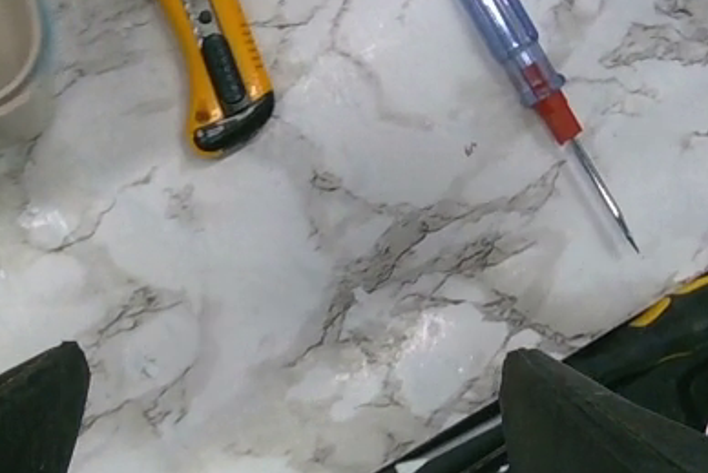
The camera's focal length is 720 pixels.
how far left-right is the yellow snap-blade knife at (230, 81) relative to the hand
=> 0.031 metres left.
What is the depth value of the yellow snap-blade knife at (230, 81)?
=> 0.281 metres.
